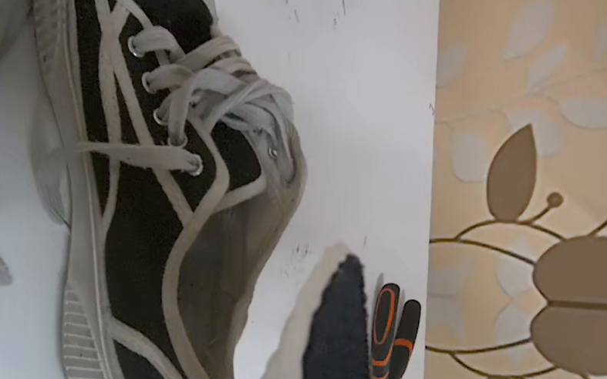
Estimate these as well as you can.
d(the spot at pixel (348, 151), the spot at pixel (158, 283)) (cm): 29.8
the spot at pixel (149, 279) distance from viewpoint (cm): 19.9
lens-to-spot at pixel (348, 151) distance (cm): 47.2
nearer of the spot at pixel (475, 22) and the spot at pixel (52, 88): spot at pixel (52, 88)
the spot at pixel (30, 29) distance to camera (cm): 23.6
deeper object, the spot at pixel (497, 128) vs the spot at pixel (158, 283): spot at pixel (497, 128)
